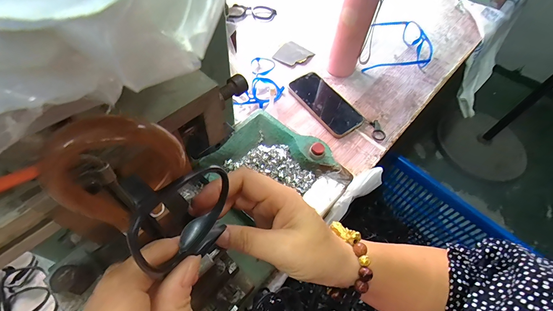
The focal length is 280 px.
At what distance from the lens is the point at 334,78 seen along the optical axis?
0.620 m

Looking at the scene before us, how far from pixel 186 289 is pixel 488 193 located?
1668 mm

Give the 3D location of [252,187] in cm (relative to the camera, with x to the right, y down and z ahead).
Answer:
(-1.9, 2.5, 22.5)

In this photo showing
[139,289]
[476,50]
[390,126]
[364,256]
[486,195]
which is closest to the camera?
[139,289]

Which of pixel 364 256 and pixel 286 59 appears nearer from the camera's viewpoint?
pixel 364 256

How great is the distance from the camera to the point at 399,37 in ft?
2.260

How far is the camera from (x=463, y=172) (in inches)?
56.74

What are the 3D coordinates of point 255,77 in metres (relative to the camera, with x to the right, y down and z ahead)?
(-0.043, -0.159, 0.573)

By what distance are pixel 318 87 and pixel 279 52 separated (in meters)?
0.135

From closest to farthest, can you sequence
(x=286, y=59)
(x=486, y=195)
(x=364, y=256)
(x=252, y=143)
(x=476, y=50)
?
(x=364, y=256) → (x=252, y=143) → (x=286, y=59) → (x=476, y=50) → (x=486, y=195)

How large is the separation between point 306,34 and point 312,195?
41.6cm

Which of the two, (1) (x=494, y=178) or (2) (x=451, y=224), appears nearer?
(2) (x=451, y=224)

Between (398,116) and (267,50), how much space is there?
34.0cm

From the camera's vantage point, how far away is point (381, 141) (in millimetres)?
531

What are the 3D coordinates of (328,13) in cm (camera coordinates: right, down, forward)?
(10.5, -28.5, 56.1)

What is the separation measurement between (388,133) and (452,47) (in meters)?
0.378

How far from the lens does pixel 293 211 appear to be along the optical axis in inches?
8.75

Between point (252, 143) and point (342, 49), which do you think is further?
point (342, 49)

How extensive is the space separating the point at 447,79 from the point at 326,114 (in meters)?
0.312

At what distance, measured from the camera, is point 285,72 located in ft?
2.000

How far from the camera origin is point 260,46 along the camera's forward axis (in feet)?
2.309

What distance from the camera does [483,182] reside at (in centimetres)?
142.3

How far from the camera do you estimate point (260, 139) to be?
446mm
